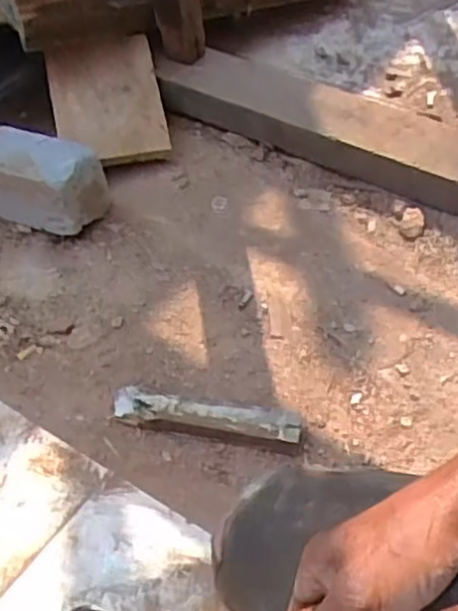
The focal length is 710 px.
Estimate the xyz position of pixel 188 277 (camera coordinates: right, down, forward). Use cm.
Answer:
(-5.6, -3.8, 98.7)

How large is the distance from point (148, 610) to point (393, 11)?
3.658 ft

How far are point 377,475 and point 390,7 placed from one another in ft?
3.57

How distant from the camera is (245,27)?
1.20 m

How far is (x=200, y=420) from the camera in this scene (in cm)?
80.7

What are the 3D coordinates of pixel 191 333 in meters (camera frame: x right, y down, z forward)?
(-0.049, 0.037, 0.927)

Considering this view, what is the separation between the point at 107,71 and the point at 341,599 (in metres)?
0.93

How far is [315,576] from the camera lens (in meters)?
0.37

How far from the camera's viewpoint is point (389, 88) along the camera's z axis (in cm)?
119.9

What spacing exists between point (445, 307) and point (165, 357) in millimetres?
372

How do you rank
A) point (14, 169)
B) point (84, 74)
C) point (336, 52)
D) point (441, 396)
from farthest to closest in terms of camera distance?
1. point (336, 52)
2. point (84, 74)
3. point (14, 169)
4. point (441, 396)

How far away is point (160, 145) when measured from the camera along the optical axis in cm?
108.2

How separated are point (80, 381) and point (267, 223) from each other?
0.35m

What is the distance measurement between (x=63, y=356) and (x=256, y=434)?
287 mm

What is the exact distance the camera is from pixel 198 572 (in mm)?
716

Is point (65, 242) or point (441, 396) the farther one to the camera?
point (65, 242)

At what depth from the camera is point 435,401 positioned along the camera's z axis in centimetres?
83.2

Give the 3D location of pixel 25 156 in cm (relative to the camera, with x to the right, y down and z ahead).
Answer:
(-27.6, -20.1, 99.4)

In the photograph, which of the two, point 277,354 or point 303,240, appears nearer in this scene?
point 277,354

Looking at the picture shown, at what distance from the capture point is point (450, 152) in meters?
1.01

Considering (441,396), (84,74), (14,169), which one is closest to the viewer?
(441,396)

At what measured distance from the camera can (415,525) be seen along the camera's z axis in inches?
13.26
